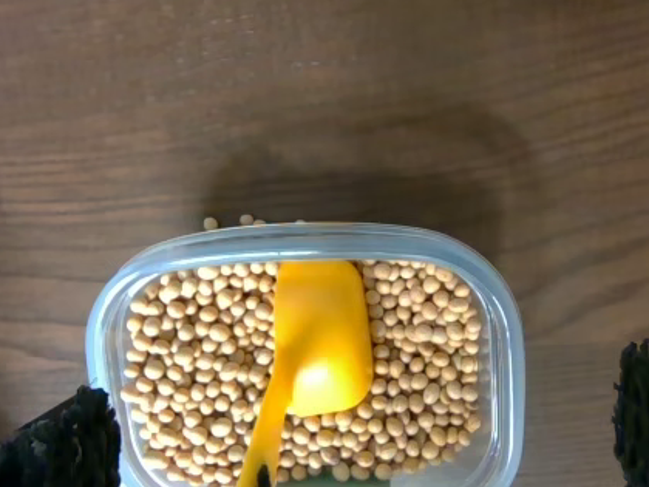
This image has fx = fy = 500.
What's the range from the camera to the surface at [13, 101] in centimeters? Maybe 25.2 centimeters.
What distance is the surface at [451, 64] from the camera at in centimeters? 22.3 centimeters or so.
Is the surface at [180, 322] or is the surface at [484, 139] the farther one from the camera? The surface at [484, 139] is farther.
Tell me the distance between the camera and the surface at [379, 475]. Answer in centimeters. Maybe 20.4 centimeters.
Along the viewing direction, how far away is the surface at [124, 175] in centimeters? Maybe 25.2 centimeters.
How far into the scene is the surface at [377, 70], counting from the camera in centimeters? Close to 22.8 centimeters.
